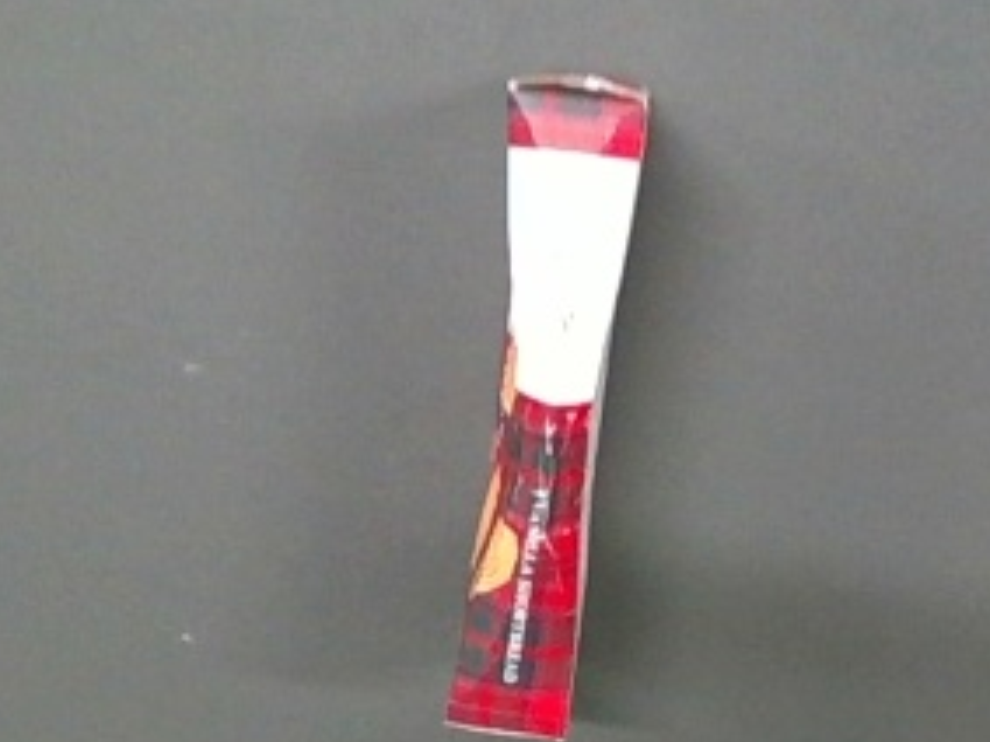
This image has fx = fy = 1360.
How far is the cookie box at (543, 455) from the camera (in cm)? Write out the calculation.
Physical size: about 21.1 cm
Edges: (515, 737), (581, 79)
Apparent size = sqrt((581 - 515)^2 + (737 - 79)^2) = 661 px
Depth = focal length * physical size / apparent size = 1360 * 21.1 / 661 = 43.4 cm
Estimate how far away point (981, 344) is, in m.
0.512
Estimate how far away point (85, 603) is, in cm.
54.7
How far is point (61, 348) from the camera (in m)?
0.512
